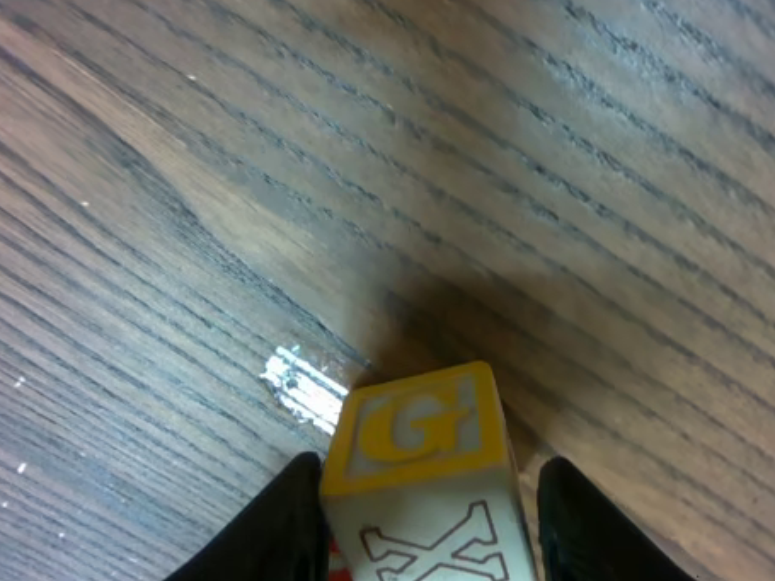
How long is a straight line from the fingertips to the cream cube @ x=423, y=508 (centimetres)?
1.4 centimeters
